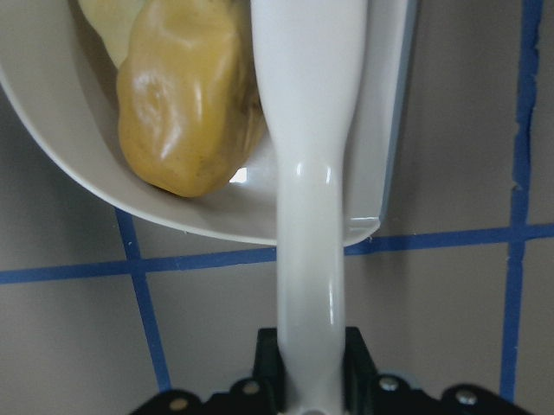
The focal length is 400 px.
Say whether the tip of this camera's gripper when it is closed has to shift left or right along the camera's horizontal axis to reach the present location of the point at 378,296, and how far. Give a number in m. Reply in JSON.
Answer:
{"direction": "right", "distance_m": 0.052}

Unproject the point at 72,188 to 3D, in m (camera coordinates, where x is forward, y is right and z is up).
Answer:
(0.253, -0.133, 0.011)

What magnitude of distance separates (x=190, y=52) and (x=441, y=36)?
133 mm

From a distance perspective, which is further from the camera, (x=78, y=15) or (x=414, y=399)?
(x=78, y=15)

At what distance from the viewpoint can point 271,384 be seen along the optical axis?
0.119 m

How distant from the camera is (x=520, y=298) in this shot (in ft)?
0.829

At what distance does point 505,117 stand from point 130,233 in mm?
236

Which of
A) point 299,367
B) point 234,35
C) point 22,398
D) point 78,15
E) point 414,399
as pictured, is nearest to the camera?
point 414,399

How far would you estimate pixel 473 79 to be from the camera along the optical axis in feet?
0.709

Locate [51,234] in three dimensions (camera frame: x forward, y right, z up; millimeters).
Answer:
(267, -154, -20)

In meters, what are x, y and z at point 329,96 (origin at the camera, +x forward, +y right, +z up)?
(0.135, 0.016, 0.037)

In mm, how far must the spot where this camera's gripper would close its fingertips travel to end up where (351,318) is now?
114

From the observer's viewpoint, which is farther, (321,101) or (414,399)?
(321,101)

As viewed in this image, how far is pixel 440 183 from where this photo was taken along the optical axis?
0.235m

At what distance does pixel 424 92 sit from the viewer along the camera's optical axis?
0.721 ft

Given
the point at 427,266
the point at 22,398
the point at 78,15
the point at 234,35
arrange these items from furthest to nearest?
1. the point at 22,398
2. the point at 427,266
3. the point at 78,15
4. the point at 234,35

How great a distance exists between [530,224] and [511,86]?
8.2 centimetres

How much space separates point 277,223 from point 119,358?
0.715 ft

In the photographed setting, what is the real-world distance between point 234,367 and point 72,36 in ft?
0.761

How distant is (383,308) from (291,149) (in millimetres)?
166

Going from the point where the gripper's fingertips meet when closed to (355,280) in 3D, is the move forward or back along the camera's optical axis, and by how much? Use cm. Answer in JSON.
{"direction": "forward", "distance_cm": 9.8}

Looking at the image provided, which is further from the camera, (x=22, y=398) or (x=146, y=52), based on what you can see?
(x=22, y=398)

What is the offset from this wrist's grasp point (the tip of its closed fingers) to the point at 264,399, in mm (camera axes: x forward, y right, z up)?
(-52, -16, 8)

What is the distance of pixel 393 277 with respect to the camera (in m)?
0.255

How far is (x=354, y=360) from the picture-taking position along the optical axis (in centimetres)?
13.2

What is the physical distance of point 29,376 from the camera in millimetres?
305

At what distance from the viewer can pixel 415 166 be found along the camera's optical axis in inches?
9.17
